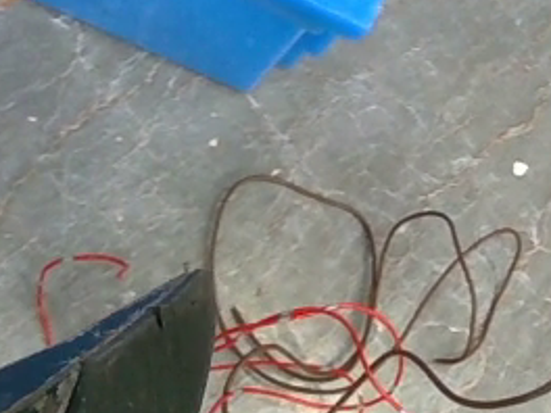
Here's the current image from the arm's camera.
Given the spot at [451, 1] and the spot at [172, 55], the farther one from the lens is the spot at [451, 1].
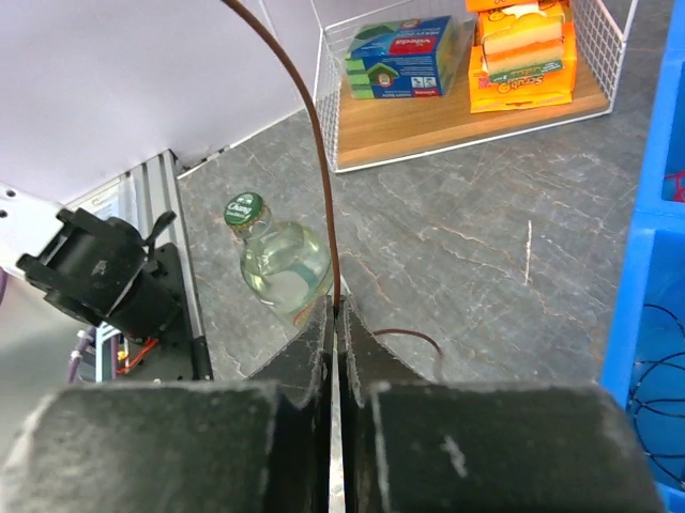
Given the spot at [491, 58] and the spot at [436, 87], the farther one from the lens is the spot at [436, 87].
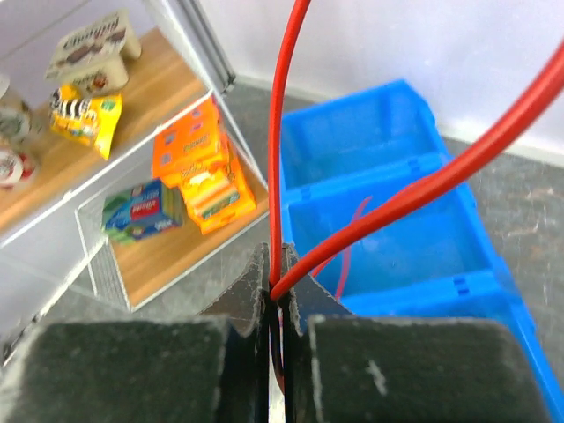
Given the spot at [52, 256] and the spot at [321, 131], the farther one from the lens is the spot at [52, 256].
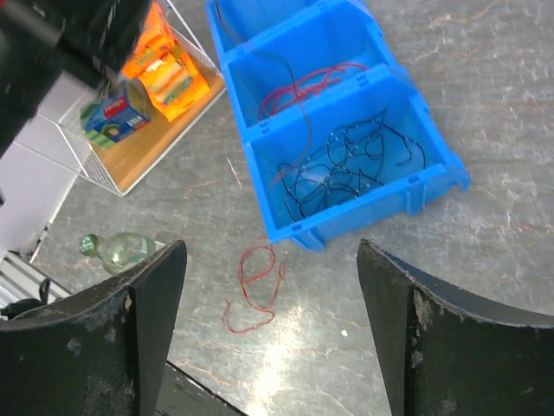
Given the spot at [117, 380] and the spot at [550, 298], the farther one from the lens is the spot at [550, 298].
